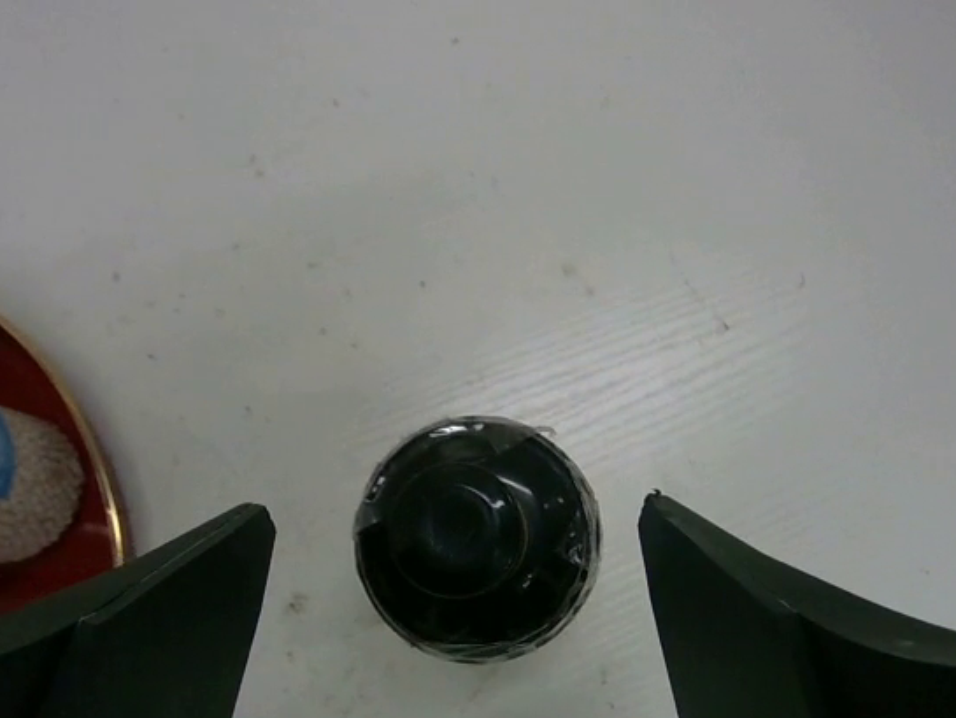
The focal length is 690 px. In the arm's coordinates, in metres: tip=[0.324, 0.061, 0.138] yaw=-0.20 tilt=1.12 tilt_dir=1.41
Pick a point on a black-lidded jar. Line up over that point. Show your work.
Black-lidded jar: at (479, 534)
Spot straight below the gripper: (453, 516)
Offset right in the picture ≈ 0.006 m
Offset up in the picture ≈ -0.004 m
Picture right, in the arm's axes = (cos(yaw), sin(yaw)) = (cos(-0.20), sin(-0.20)) = (0.980, -0.199)
Picture up, in the arm's axes = (-sin(yaw), cos(yaw)) = (0.199, 0.980)
Move = offset right * picture right + offset up * picture up = 0.006 * (0.980, -0.199) + (-0.004) * (0.199, 0.980) = (0.005, -0.005) m
New position = tip + move = (0.324, 0.061) + (0.005, -0.005) = (0.329, 0.056) m
Distance to move = sqrt(0.005^2 + (-0.005)^2) = 0.007 m
Lined up to begin with (within 0.02 m)? 0.007 < 0.02, so yes
